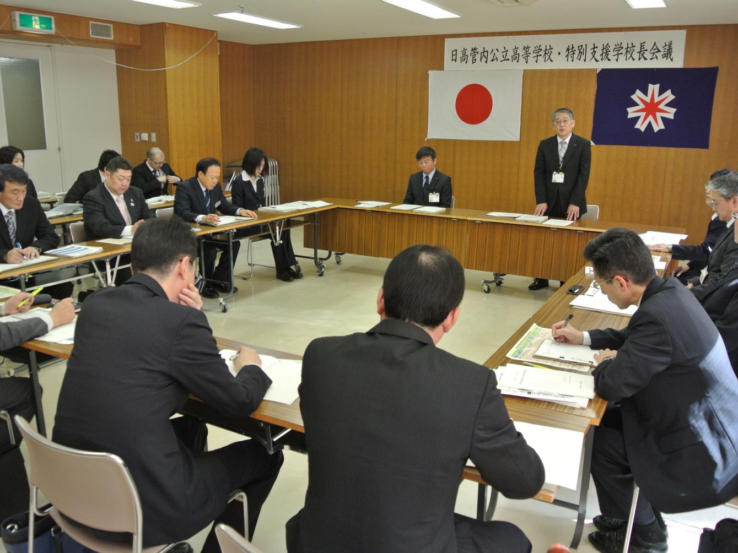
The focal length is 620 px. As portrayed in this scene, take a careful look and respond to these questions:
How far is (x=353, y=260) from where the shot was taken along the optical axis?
7267mm

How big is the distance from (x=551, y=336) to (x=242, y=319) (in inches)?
124

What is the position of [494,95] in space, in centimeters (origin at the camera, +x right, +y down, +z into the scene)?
(165, -239, 807)

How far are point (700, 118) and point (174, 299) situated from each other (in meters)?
6.89

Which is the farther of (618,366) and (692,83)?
(692,83)

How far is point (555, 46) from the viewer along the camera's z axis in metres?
7.51

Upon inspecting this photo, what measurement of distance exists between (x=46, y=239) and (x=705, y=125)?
6.77 m

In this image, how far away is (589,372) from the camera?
2.23 m

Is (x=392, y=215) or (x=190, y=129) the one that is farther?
(x=190, y=129)

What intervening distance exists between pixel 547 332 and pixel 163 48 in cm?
698

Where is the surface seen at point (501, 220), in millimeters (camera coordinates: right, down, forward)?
(1218, -515, 5646)

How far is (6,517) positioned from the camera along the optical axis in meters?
2.46

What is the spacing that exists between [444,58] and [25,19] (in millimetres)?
5003

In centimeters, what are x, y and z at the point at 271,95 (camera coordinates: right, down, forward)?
(-157, -292, 997)

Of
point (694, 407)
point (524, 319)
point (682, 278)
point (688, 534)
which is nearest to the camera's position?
point (694, 407)

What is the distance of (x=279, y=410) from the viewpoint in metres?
1.96

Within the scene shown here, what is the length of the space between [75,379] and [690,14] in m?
6.74

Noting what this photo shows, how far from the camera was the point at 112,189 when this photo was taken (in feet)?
15.7

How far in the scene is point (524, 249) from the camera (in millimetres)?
5576

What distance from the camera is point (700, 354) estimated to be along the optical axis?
1.90m

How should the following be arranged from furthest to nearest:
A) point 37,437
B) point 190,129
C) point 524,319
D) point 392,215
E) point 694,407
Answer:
point 190,129 → point 392,215 → point 524,319 → point 694,407 → point 37,437

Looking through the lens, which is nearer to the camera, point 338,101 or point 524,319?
point 524,319

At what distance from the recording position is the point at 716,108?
686cm
